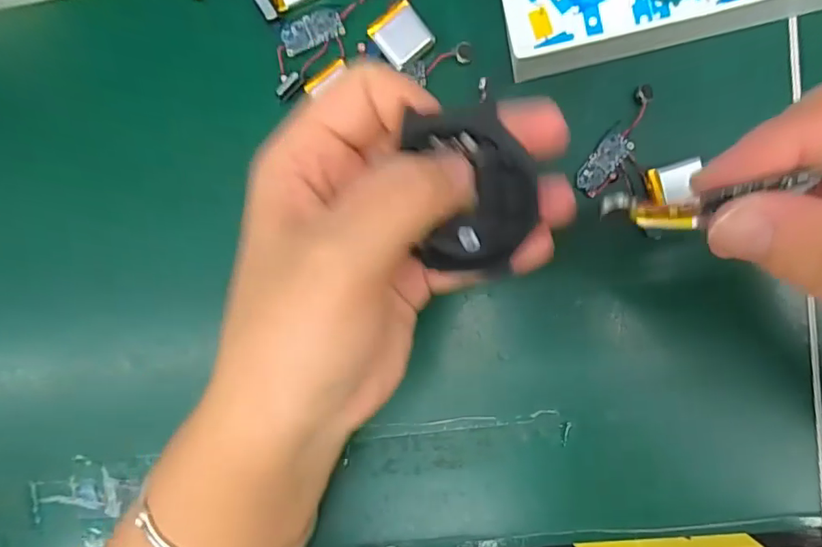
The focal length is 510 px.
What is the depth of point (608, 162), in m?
0.219
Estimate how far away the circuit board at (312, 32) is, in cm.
22.7
